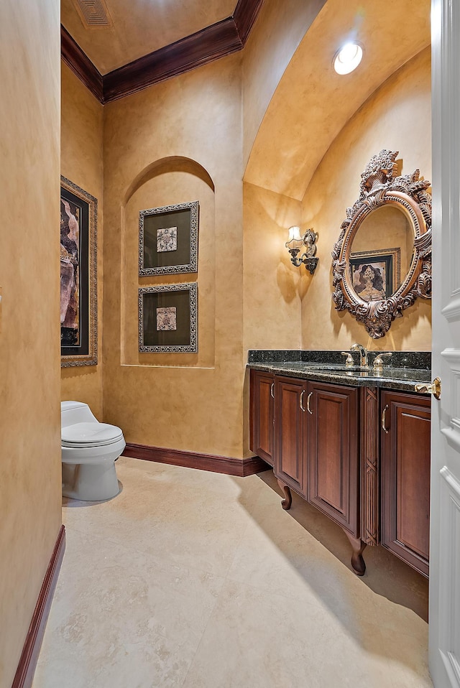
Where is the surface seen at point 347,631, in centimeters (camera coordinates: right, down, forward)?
(43, 105, 116)

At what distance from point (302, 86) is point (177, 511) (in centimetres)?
285

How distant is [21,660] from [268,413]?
5.40 feet

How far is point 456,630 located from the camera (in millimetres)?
785

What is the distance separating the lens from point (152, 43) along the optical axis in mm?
2713

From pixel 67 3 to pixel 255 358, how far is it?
305cm

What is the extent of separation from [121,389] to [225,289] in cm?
140

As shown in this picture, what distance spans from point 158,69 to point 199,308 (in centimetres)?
217

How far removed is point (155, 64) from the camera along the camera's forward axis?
9.34 ft

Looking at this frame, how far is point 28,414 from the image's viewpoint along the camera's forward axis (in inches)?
42.8

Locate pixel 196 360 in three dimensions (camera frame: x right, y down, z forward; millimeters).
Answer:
(-296, 143, 2834)

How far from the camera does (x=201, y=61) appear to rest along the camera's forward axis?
2699 millimetres

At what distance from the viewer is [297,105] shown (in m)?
2.20

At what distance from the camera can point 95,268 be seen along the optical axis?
3.06m

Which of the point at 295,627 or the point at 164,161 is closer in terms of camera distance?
the point at 295,627

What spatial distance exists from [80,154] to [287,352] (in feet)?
8.44

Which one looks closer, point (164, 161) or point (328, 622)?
point (328, 622)

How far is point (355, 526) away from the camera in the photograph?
141 centimetres

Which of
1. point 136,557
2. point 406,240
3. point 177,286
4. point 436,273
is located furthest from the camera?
point 177,286

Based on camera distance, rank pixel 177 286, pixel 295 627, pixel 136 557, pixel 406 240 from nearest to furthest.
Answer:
pixel 295 627
pixel 136 557
pixel 406 240
pixel 177 286

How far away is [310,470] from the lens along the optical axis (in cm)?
171

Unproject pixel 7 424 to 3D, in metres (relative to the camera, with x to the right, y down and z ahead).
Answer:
(-0.61, 0.22, 0.88)

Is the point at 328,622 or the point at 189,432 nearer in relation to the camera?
the point at 328,622
